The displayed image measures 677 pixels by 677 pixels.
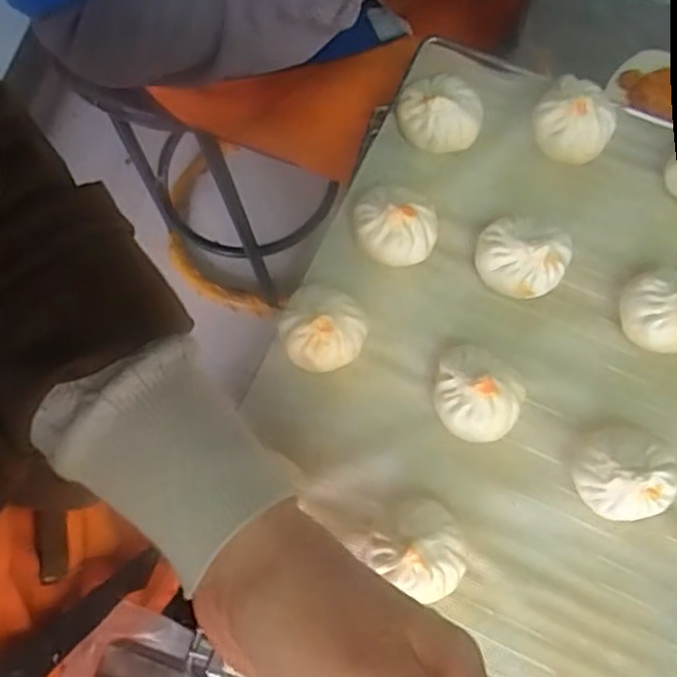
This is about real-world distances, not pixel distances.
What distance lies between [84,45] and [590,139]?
12.26 inches

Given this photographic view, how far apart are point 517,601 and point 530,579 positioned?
0.049 ft

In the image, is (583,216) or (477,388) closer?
(477,388)

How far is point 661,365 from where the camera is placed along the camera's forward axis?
1.418 feet

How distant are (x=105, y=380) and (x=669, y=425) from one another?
33.7 cm

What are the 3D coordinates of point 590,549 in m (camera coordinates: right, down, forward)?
(0.147, 0.124, 0.414)

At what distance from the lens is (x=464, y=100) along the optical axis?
0.468m

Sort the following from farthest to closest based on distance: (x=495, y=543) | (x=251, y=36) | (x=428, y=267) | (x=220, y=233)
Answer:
(x=220, y=233)
(x=428, y=267)
(x=495, y=543)
(x=251, y=36)

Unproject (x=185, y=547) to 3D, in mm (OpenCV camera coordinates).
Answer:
(-49, 67, 226)

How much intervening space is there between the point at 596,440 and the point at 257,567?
0.267 metres

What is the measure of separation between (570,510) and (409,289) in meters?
0.168

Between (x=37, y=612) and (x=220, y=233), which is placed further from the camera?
(x=220, y=233)

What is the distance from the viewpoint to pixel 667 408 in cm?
42.5

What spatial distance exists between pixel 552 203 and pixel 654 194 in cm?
6.6

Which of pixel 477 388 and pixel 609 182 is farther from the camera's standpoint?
pixel 609 182

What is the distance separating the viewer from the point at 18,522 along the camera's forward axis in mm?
373

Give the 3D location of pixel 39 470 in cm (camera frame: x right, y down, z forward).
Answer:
(-16.3, 7.2, 38.7)

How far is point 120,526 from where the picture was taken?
0.490m

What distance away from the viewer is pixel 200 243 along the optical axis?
3.815 feet

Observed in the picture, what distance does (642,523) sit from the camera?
414 mm

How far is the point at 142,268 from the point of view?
24.8 centimetres

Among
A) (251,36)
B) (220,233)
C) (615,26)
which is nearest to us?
(251,36)

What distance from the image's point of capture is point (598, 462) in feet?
1.308
